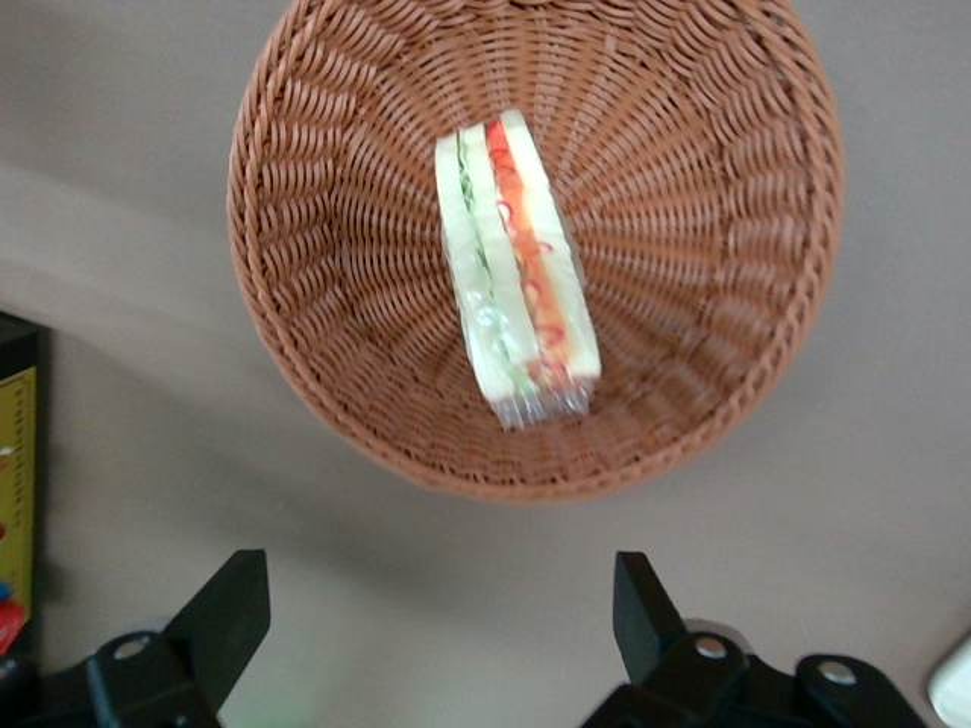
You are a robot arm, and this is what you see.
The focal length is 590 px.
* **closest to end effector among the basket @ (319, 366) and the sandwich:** The sandwich.
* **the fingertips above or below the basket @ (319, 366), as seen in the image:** Below.
